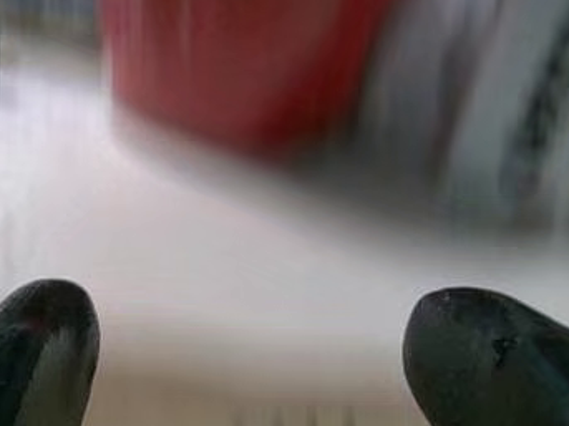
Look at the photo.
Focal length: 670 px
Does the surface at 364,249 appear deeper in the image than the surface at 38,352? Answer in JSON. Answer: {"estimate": true}
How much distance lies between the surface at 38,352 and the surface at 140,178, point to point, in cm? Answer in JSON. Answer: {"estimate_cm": 17}
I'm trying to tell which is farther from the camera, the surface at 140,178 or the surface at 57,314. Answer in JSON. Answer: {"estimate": "surface at 140,178"}
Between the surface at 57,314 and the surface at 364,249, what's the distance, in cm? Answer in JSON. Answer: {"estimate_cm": 15}
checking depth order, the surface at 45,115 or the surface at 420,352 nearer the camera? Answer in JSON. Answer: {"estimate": "surface at 420,352"}
